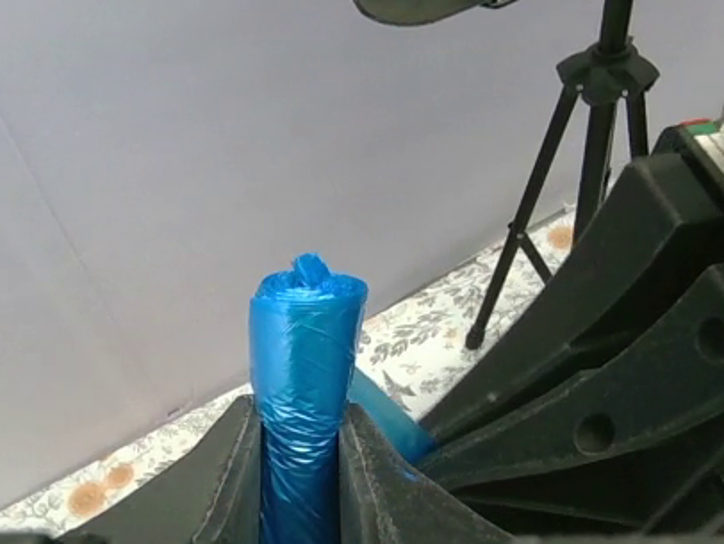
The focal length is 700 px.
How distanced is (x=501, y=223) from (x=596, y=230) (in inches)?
28.16

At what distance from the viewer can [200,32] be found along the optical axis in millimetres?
550

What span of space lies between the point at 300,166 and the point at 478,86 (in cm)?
20.3

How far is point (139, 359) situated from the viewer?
68.7 cm

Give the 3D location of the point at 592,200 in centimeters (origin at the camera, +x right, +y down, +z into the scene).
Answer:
(19.8, -6.0, 62.7)

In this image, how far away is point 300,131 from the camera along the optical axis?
25.36 inches

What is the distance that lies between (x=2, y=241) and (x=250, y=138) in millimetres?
226

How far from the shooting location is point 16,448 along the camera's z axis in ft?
2.181

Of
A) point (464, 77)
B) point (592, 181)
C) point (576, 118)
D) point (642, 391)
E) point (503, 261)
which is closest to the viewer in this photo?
point (642, 391)

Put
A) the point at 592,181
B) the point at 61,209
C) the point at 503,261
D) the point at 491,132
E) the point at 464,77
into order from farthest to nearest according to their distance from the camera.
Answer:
the point at 491,132 > the point at 464,77 > the point at 503,261 > the point at 592,181 > the point at 61,209

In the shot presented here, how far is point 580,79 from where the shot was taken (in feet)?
1.733

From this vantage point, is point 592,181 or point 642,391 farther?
point 592,181

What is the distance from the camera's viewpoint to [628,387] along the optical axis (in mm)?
144

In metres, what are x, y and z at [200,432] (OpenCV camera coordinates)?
(-0.173, 0.172, 0.730)

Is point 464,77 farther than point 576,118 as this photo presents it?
No

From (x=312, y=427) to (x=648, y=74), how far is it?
0.480 meters

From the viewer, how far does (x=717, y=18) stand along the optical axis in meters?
0.848

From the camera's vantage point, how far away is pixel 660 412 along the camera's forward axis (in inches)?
5.41

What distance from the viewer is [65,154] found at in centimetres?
54.1

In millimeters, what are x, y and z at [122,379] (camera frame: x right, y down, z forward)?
(-244, 108, 688)

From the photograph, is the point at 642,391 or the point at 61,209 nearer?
the point at 642,391

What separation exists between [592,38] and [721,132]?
67.6 centimetres

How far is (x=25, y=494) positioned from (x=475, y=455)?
0.687 metres
